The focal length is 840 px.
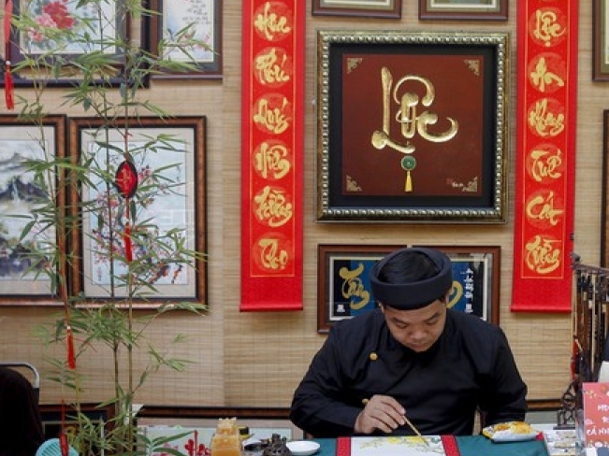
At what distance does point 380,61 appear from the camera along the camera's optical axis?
4.30 metres

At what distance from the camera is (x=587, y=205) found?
4310 millimetres

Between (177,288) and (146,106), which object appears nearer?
(146,106)

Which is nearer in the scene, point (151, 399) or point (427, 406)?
point (427, 406)

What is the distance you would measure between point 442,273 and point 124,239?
44.2 inches

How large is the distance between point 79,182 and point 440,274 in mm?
1259

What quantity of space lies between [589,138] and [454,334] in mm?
1601

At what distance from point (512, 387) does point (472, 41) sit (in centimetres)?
185

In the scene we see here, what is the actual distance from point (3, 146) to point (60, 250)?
2.06 m

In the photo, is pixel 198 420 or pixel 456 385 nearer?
pixel 456 385

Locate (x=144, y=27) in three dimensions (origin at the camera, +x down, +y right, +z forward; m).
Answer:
(-1.01, -0.80, 4.36)

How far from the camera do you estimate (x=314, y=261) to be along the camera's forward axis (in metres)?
4.39

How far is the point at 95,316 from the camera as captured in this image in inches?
103

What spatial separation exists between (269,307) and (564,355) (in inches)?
61.5

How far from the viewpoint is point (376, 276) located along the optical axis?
121 inches

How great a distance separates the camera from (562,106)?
13.9ft

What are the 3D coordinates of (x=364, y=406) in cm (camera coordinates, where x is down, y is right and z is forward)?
(69, 23, 321)

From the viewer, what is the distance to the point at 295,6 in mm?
4271

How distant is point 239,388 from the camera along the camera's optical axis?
172 inches

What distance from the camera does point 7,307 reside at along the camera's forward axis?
4.48 meters

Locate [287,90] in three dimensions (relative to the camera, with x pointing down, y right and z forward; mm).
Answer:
(-692, -81, 4286)
